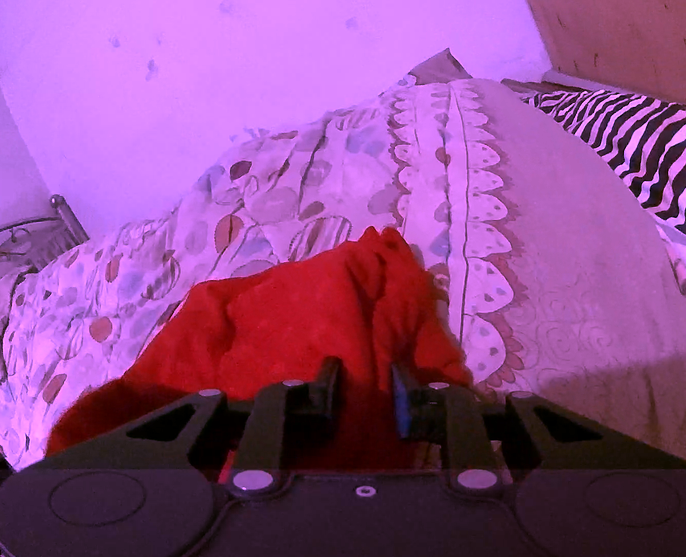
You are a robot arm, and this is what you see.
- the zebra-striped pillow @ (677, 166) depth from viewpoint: 0.244 m
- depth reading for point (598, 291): 0.188 m
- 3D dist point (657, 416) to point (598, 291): 0.094 m
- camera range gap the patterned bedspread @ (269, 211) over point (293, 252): 0.085 m
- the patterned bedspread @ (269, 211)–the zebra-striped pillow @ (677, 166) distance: 0.480 m
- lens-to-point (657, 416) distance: 0.111 m
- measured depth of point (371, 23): 1.068 m
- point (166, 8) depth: 1.084 m
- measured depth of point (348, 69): 1.170 m
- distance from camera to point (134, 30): 1.135 m
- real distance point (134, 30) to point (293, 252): 1.451 m
